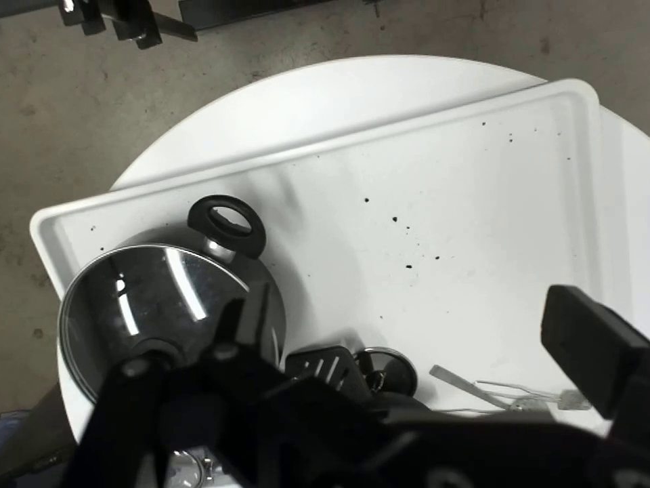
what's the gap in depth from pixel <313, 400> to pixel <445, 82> Approximately 43.0 centimeters.
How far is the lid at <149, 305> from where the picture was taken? Close to 52.9 centimeters.
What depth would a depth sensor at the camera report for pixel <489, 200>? I'd say 55.7 centimeters.
